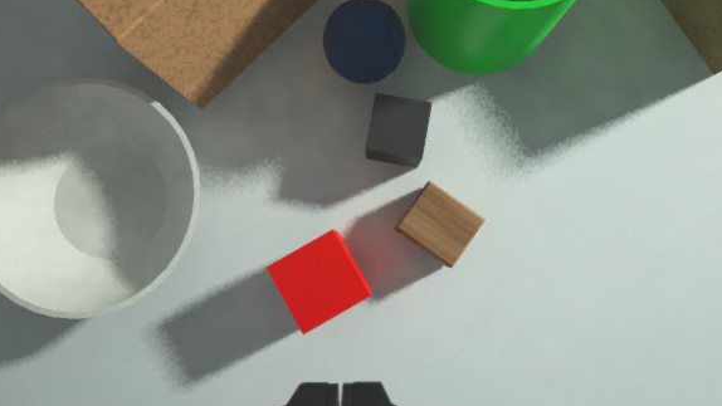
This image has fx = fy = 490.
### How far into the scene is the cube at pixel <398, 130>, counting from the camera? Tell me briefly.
Maybe 24.3 cm.

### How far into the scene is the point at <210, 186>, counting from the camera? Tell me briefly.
Maybe 27.2 cm.

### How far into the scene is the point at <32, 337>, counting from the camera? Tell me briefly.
Maybe 26.7 cm.

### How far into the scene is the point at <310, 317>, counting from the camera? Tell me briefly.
Maybe 22.9 cm.

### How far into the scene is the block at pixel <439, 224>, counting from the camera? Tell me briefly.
Maybe 24.4 cm.

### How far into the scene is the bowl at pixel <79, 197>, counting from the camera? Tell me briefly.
Maybe 27.0 cm.

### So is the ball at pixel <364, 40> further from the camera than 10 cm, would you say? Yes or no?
Yes.

